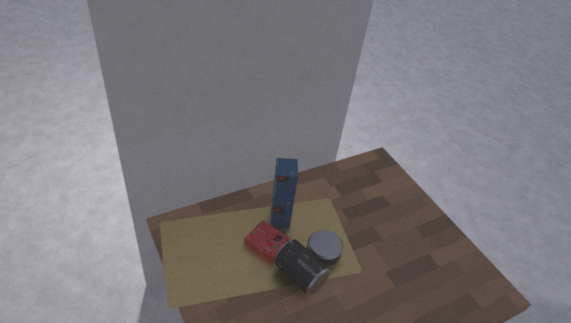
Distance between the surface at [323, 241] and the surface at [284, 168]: 7.9 in
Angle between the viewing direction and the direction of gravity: 47°
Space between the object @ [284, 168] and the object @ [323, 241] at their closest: 2.5 in
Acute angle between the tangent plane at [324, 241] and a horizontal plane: 0°
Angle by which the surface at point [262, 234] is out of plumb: 90°
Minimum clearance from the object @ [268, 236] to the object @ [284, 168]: 0.3 in
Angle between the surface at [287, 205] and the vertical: 0°
